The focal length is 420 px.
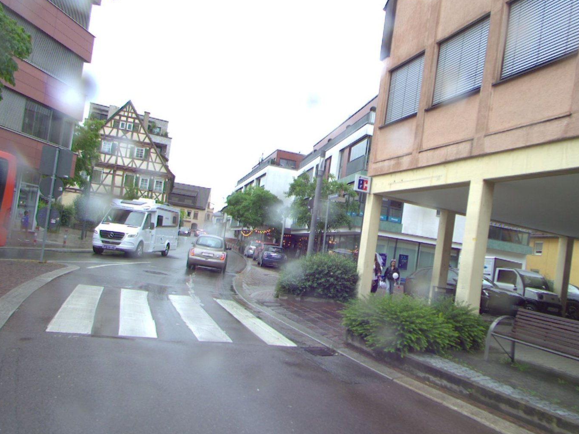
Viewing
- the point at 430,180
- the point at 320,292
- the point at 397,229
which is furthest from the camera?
the point at 397,229

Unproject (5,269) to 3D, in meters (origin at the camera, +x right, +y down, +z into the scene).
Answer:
(-6.46, 1.16, 9.89)

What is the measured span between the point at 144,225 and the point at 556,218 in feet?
54.2

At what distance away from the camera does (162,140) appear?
72408 mm

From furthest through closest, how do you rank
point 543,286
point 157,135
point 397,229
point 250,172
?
1. point 157,135
2. point 250,172
3. point 397,229
4. point 543,286

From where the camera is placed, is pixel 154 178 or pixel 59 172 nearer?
pixel 59 172

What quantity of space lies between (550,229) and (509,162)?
7578mm

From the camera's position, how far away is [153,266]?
55.9 feet

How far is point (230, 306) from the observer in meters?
9.55

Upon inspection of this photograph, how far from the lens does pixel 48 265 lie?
11506 mm

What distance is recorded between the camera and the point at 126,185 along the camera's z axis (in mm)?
45113

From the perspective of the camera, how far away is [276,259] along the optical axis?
26.8 metres

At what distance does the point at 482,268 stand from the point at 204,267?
41.4ft

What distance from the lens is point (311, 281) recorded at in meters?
11.6

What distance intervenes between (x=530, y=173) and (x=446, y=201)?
4075 mm

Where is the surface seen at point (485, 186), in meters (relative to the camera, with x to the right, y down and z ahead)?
(3.80, -0.57, 8.07)

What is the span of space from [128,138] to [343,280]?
39367mm

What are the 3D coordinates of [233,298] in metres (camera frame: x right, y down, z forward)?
(-1.47, 2.06, 11.06)

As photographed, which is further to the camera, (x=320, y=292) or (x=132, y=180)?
(x=132, y=180)

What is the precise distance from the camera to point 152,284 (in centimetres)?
1120

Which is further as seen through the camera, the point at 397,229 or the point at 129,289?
the point at 397,229

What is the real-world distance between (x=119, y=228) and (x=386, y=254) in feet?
55.7

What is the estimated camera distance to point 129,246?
18914mm
